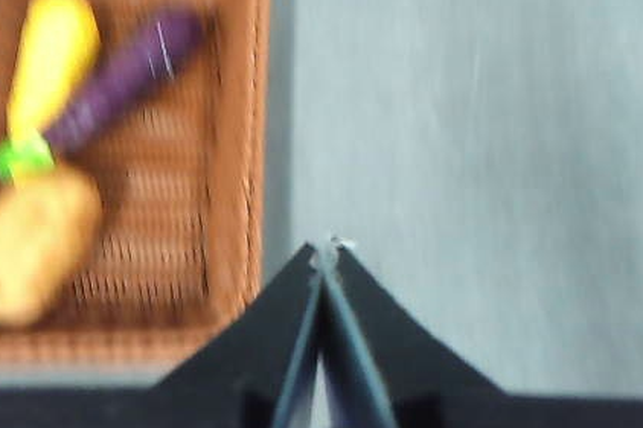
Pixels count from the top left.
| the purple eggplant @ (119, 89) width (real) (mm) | 31 |
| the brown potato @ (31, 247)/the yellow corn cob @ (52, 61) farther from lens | yellow corn cob |
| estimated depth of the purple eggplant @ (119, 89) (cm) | 44.1 |
